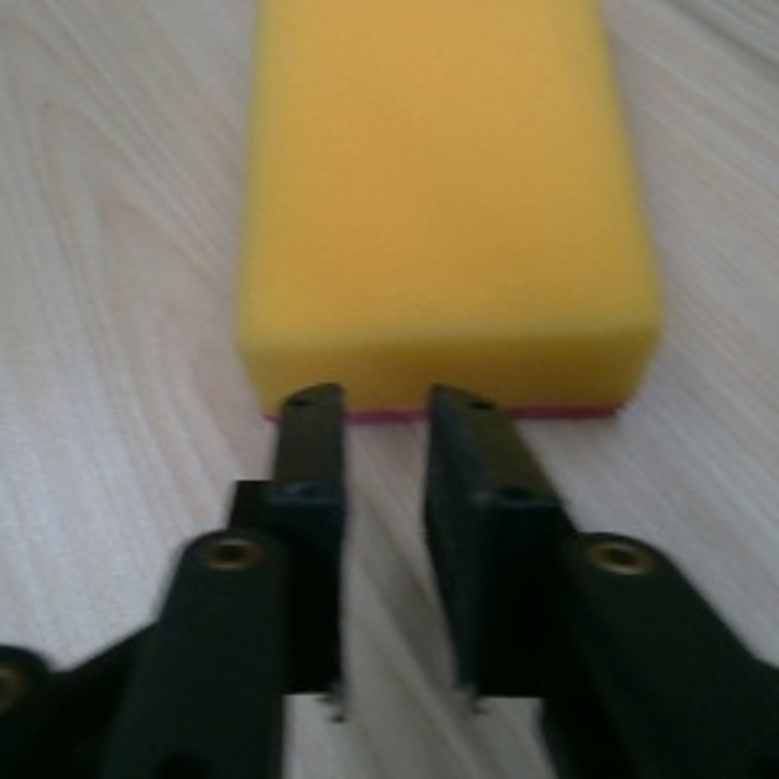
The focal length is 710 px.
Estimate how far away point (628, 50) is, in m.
0.17
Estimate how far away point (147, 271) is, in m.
0.16
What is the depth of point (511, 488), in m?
0.07
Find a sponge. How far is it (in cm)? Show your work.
Pixel: (446, 196)
Endpoints: (248, 210), (641, 210)
Size in the image = 641 − 248 = 393 px
Real size ≈ 6.8 cm
Distance from the camera = focal length × real size ÷ size in the image = 710 × 6.8 ÷ 393 = 12.3 cm
